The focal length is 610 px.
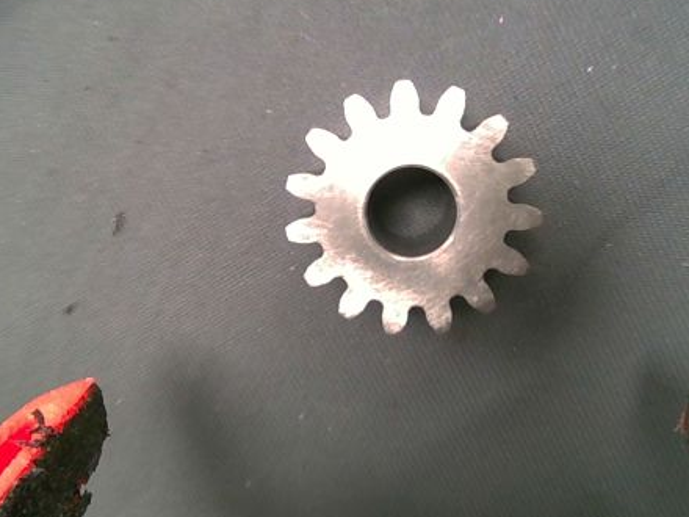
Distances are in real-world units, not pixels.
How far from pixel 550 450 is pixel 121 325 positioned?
0.314 ft

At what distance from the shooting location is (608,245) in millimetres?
118

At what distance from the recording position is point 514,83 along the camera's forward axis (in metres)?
0.115

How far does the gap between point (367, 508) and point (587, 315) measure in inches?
2.48

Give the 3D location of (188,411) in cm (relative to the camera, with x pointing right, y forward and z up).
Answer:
(-3.5, 13.3, -3.4)

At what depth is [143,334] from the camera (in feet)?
0.430

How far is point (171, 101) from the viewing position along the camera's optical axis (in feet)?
0.400

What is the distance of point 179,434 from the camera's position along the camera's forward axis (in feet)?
0.442

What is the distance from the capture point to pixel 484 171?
0.094 meters

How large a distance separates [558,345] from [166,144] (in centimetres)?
9.0

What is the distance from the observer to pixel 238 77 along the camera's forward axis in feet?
0.394

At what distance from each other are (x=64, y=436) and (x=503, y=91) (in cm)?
9.5

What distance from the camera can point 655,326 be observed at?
0.120m

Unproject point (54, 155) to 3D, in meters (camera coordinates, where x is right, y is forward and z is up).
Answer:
(-0.061, 0.126, 0.021)

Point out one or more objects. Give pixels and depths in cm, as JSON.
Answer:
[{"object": "dark mat", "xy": [152, 348], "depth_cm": 13.2}]
